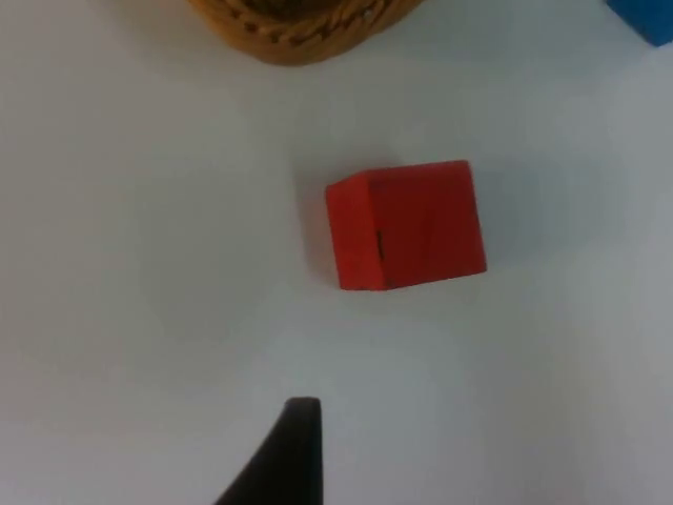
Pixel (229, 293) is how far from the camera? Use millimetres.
279 mm
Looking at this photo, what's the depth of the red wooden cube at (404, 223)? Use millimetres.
254 mm
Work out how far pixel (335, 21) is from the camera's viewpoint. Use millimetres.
233 mm
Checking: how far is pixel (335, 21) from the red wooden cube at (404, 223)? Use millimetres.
79 mm
